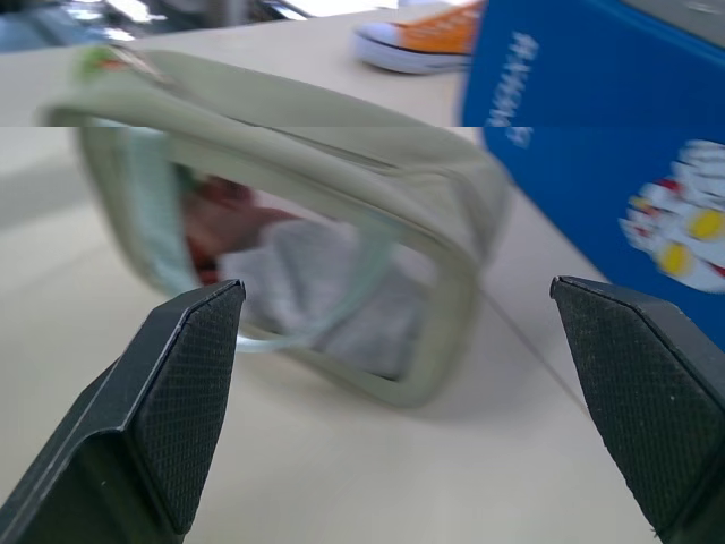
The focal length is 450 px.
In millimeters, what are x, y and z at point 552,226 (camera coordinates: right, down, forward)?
(183, -42, 419)

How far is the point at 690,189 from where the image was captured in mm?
295

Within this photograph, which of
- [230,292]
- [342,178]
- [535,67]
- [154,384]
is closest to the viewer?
[154,384]

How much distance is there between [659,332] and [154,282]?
26.8 centimetres

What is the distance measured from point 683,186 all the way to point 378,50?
15.67 inches

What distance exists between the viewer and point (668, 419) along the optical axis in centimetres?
6.4

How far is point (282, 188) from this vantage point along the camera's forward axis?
0.638 feet

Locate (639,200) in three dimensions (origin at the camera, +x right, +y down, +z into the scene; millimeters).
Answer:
(211, -53, 331)

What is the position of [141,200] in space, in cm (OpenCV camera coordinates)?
(-11.5, -3.8, 23.7)

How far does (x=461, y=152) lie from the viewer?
8.60 inches

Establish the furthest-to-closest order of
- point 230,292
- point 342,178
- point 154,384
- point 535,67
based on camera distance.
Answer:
1. point 535,67
2. point 342,178
3. point 230,292
4. point 154,384

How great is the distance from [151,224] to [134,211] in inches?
0.45

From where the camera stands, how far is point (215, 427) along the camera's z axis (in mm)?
81

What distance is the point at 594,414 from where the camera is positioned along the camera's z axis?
0.279 feet

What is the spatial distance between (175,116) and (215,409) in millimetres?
157

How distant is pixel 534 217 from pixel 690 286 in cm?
14.5

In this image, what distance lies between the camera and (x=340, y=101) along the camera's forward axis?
0.22 meters

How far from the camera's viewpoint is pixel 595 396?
8.4 cm

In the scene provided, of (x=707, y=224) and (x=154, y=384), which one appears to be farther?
(x=707, y=224)

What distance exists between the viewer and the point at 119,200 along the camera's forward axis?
0.799ft

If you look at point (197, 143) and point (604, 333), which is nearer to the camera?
point (604, 333)

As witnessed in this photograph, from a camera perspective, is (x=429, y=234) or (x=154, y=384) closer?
(x=154, y=384)

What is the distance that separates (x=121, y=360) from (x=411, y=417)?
23.1 centimetres
